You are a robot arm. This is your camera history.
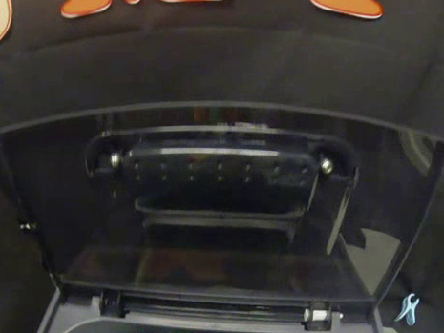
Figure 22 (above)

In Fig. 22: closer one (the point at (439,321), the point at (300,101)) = point at (300,101)
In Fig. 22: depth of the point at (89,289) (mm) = 292
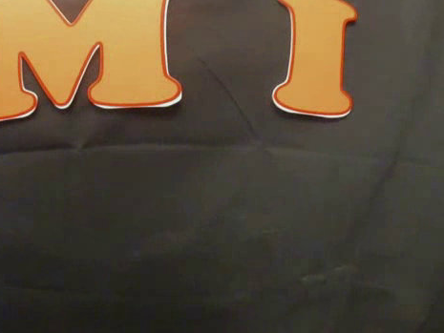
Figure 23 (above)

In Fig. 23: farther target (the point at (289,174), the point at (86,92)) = point at (289,174)
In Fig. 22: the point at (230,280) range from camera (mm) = 280
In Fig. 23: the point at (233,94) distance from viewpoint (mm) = 547
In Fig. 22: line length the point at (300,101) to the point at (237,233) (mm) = 512
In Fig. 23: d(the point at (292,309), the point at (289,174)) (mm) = 392
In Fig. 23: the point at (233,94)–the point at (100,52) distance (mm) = 246
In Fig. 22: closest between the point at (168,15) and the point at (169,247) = point at (169,247)
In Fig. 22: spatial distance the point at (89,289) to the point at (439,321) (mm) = 1202
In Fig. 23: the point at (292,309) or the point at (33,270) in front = point at (33,270)
